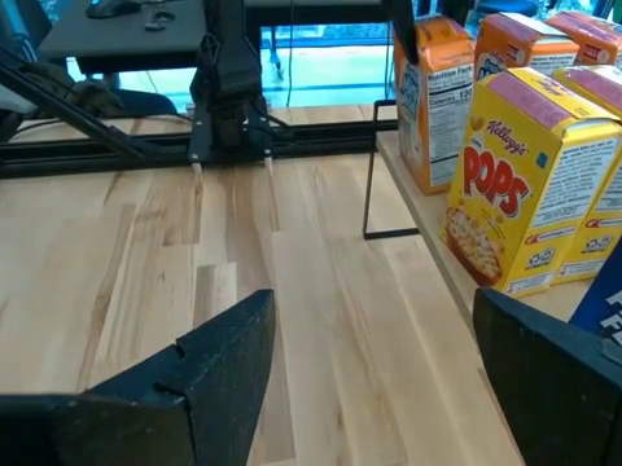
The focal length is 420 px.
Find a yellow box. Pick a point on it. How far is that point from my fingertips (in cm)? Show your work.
Where the fingertips would meet: pixel (381, 305), depth ~ 10.9 cm
Yellow box: pixel (543, 136), depth ~ 20.2 cm
Ahead = object depth - fingertip depth = 20.2 - 10.9 = 9.3 cm
Right of the fingertips ~ 8.7 cm
Down from the fingertips ~ -6.5 cm
Total distance = sqrt(ahead**2 + right**2 + down**2) = sqrt(9.3**2 + 8.7**2 + (-6.5)**2) = 14.3 cm
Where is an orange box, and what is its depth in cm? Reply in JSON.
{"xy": [520, 43], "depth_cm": 30.1}
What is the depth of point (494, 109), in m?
0.233
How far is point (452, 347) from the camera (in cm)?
41.9
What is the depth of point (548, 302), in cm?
27.2
